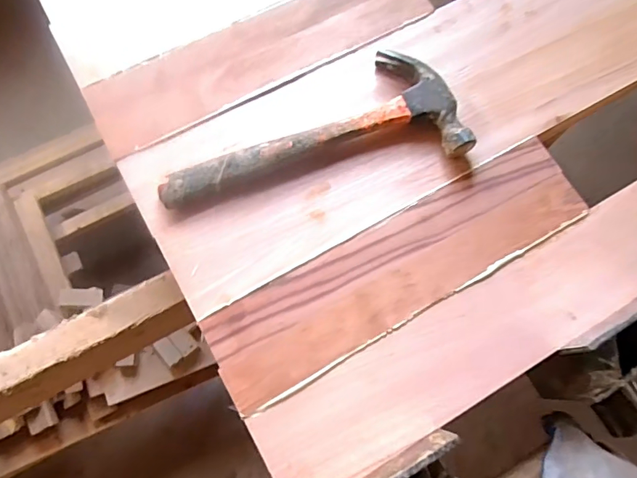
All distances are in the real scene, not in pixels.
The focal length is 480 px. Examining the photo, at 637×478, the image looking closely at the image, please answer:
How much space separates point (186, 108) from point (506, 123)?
325 mm

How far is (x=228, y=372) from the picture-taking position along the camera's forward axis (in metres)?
0.410

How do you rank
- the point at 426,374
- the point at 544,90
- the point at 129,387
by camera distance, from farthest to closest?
the point at 129,387 > the point at 544,90 > the point at 426,374

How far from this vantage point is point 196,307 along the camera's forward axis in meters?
0.421

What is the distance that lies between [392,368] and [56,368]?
35.9cm

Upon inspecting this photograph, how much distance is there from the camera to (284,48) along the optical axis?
504mm

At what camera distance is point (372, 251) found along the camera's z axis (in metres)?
0.444

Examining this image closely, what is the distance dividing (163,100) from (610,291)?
467mm

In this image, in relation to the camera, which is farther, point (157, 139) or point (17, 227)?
point (17, 227)

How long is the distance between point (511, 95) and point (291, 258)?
0.290 m

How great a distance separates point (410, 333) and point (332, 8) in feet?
1.172

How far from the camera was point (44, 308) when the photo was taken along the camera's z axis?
3.267ft

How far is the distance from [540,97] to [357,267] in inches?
10.67

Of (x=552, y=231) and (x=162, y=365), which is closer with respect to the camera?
(x=552, y=231)

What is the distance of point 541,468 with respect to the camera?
0.442 metres

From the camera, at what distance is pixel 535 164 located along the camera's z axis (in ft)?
1.558

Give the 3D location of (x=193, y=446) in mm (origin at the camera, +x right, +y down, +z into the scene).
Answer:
(-305, 505, 1160)

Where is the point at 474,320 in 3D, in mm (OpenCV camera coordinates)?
(139, 72, 427)

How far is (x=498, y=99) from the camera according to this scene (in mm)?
500

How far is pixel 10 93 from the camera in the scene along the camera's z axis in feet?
4.580

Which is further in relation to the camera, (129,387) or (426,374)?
(129,387)

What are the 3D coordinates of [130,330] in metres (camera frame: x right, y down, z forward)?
(-0.207, 0.101, 0.527)

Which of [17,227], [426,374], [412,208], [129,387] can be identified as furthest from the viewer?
[17,227]
